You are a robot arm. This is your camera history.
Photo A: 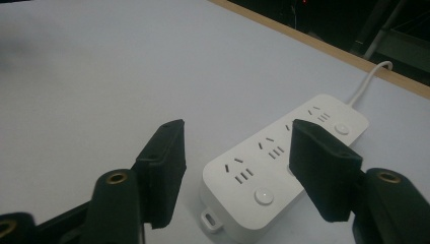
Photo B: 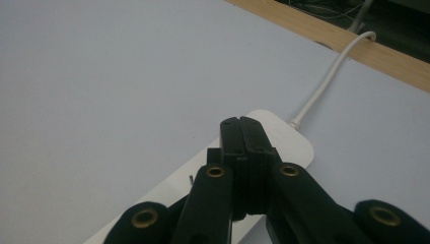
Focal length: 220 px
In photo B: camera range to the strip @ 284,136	0.18 m
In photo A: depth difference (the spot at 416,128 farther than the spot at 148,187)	0.22 m
